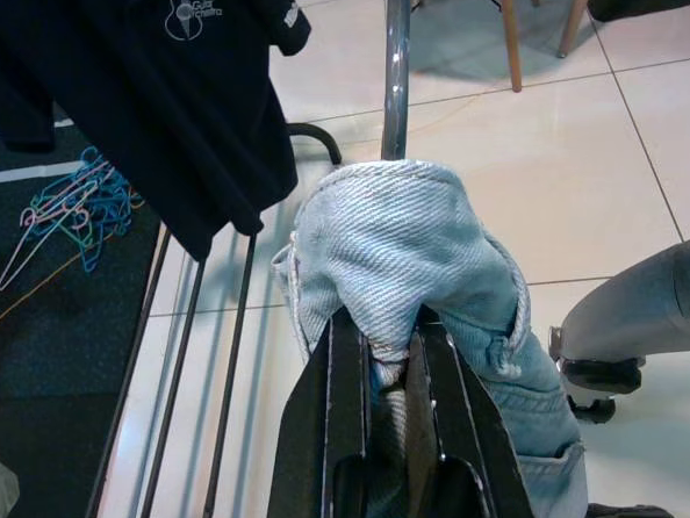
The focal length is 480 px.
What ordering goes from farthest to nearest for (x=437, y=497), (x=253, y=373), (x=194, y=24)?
(x=253, y=373), (x=194, y=24), (x=437, y=497)

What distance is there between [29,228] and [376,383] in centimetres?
138.2

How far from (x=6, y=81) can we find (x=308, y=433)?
67.0cm

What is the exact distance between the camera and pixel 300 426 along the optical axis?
0.070 m

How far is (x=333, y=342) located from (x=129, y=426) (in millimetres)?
1012

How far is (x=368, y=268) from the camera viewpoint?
0.279 feet

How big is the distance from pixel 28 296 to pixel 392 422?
1.295m

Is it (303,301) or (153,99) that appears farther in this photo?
(153,99)

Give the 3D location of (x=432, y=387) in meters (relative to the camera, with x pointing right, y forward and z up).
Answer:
(0.014, 0.073, -0.020)

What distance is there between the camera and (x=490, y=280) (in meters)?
0.101

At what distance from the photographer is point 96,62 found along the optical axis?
1.933 feet

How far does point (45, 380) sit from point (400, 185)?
1.174m

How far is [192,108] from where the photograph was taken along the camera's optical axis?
69.9 centimetres

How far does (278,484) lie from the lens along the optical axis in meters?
0.065

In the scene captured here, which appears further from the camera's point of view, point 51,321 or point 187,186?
point 51,321

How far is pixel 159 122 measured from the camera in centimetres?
68.2

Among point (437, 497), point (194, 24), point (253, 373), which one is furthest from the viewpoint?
point (253, 373)

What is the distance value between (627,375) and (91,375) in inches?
38.92

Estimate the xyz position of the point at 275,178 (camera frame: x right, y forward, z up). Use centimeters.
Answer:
(-13.3, 89.2, 15.4)

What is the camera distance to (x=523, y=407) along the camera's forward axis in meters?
0.122

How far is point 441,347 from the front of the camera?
8.0 cm

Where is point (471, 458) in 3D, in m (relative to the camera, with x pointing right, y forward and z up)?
(0.017, 0.065, -0.028)

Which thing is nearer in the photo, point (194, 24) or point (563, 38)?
point (194, 24)
